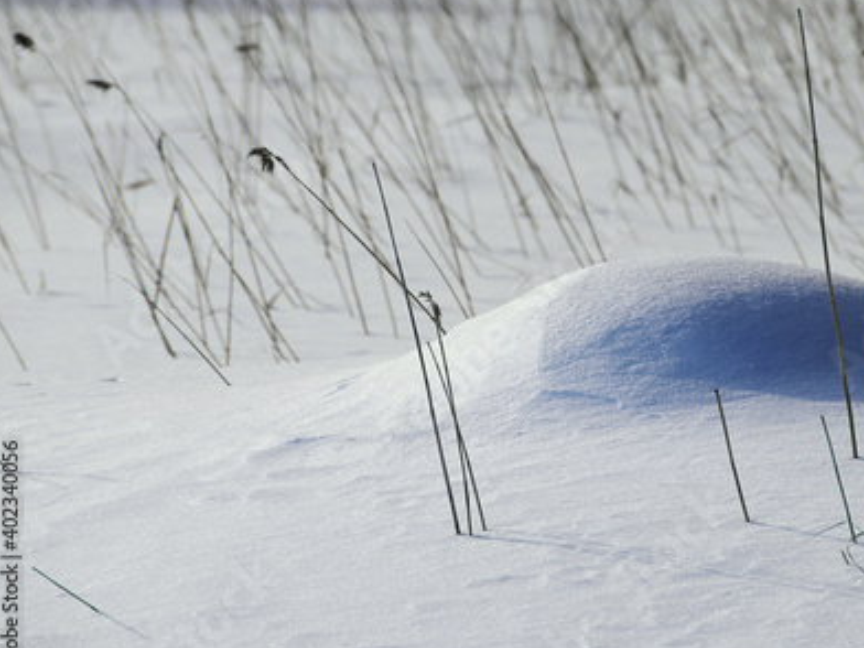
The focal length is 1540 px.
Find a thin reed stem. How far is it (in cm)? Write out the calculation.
Pixel: (823, 239)
Edge pixels: (801, 9), (854, 455)
Size in pixels = √((854 - 801)² + (455 - 9)²) = 449 px
Real size ≈ 100.0 cm
Depth = focal length × real size / size in pixels = 1540 × 100.0 / 449 = 343.0 cm
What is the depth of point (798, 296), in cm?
393.4
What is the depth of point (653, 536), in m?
3.212
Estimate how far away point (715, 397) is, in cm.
368.9
